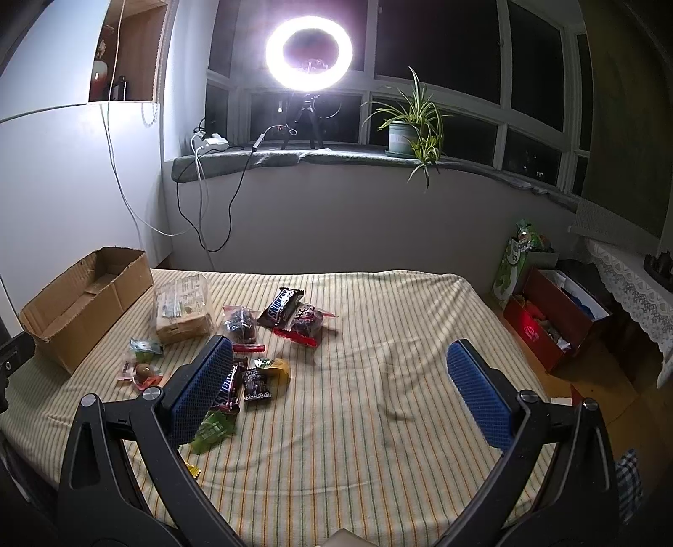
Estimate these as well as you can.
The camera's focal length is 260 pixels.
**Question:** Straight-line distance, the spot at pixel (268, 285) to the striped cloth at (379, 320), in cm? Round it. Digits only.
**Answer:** 19

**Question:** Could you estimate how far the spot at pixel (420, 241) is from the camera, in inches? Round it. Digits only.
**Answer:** 31

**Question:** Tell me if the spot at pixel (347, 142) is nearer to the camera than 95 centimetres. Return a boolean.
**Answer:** false

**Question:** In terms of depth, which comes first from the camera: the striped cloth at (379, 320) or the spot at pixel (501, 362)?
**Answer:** spot at pixel (501, 362)

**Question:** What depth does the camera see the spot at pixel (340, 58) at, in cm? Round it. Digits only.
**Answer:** 63

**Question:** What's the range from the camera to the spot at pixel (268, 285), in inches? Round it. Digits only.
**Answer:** 17

